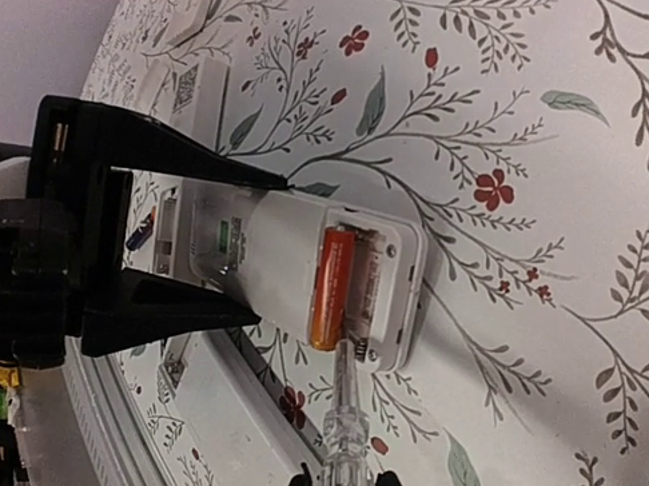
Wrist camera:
viewer distance to the surface at (545, 278): 12.5 centimetres
viewer distance to the surface at (159, 20): 40.4 centimetres
viewer distance to the surface at (448, 483): 13.4 centimetres
viewer distance to the surface at (160, 32): 39.1 centimetres
